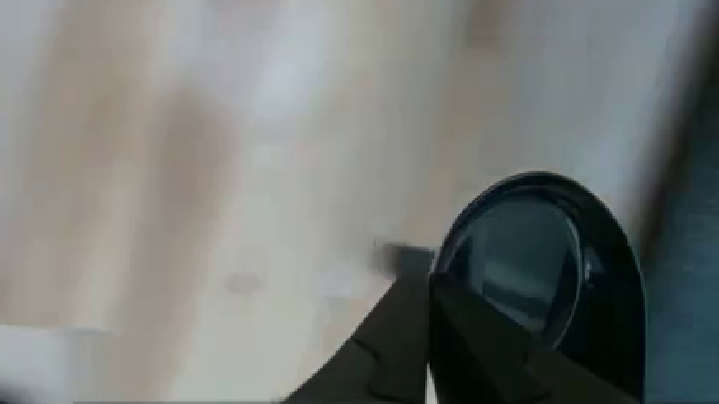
Of the two, point column 479, row 375 and point column 365, row 230, the farther is point column 365, row 230.
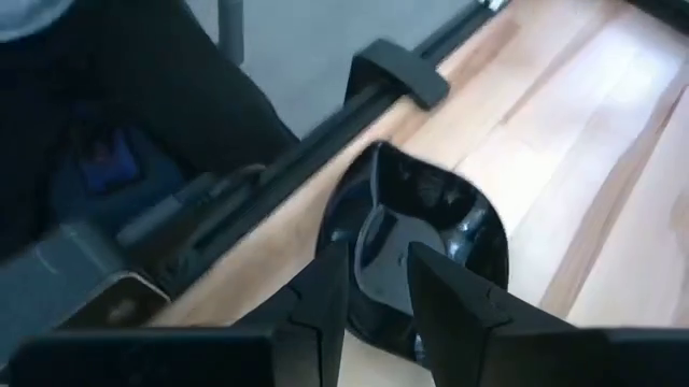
Of the two, the scalloped plate located at column 431, row 230 and point column 546, row 199, the farther is point column 546, row 199.
